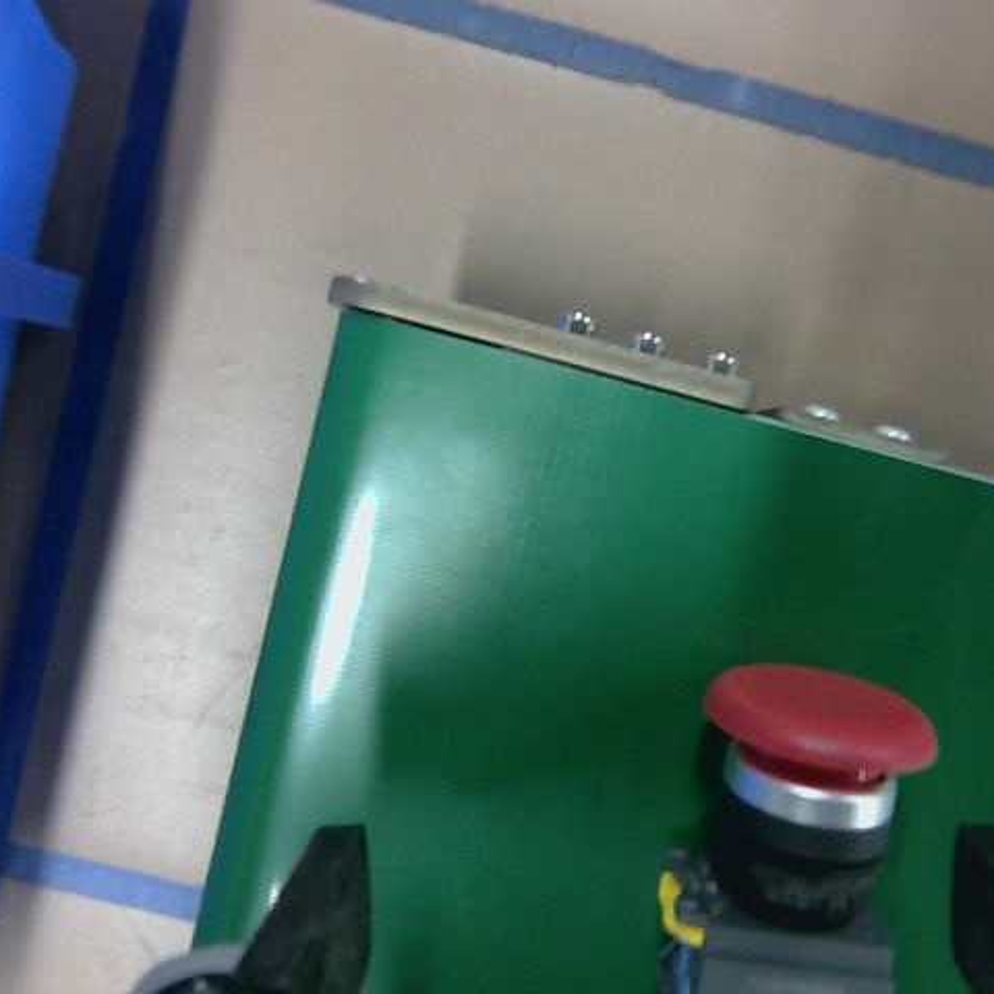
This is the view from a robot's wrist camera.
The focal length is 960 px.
At full length, the red button seen at <804, 715> measures close to 4.2 centimeters.
The red button seen at <804, 715> lies at roughly 16.8 centimeters from the camera.
